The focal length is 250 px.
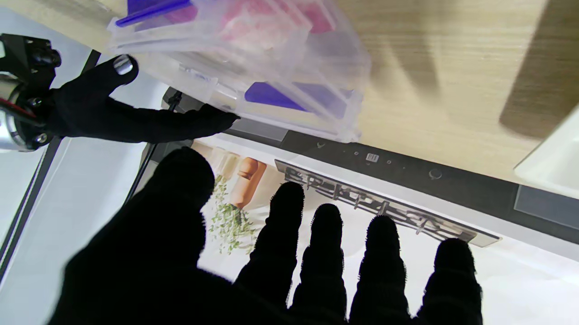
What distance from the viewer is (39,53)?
0.807 feet

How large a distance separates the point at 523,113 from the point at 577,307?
1.207 feet

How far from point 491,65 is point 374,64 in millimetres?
85

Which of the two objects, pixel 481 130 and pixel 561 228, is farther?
pixel 561 228

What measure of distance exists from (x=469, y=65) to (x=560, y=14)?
0.200 ft

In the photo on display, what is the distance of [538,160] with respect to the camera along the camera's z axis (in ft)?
0.53

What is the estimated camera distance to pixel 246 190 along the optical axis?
28.90 inches

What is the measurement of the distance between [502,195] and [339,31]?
17.75 inches

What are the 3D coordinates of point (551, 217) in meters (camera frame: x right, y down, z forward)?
(0.413, 0.086, 0.389)

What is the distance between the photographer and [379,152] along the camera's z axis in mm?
555

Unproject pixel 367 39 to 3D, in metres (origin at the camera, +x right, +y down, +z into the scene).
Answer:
(0.055, -0.094, 0.186)

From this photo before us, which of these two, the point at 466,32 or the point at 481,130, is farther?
the point at 481,130

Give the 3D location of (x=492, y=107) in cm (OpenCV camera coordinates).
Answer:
(17.2, -5.0, 21.3)

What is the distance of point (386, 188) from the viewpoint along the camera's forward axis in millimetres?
521

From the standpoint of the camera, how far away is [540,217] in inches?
15.55

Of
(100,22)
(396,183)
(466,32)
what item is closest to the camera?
(466,32)

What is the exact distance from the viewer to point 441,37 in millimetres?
157

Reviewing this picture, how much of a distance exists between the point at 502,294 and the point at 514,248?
0.251 feet

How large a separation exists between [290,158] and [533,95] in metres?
0.51

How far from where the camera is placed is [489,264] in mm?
407

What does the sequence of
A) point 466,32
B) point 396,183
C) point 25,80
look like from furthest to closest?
point 396,183, point 25,80, point 466,32

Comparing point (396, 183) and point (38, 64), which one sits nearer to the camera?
point (38, 64)

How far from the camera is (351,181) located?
55.7 cm
